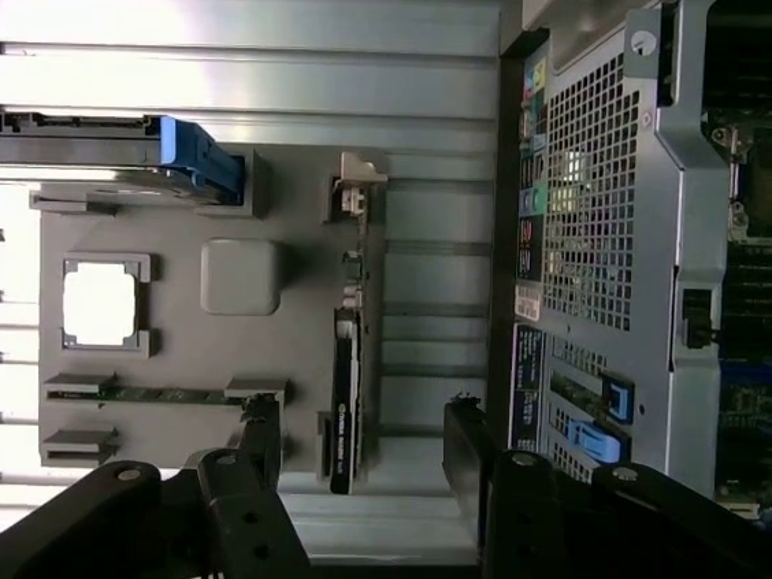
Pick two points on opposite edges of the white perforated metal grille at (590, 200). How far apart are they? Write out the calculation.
Actual size: about 11.1 cm
Opposite edges: (585, 318), (596, 69)
Size in the image = sqrt((596 - 585)^2 + (318 - 69)^2) = 249 px
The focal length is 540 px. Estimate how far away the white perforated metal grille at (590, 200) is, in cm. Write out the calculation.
Distance from the camera = focal length * actual size / size in the image = 540 * 11.1 / 249 = 24.1 cm
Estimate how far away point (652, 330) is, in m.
0.190
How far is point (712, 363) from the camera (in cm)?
17.8
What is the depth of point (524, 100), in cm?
32.4
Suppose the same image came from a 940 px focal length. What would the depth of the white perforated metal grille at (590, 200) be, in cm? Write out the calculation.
Distance from the camera = focal length * actual size / size in the image = 940 * 11.1 / 249 = 41.9 cm
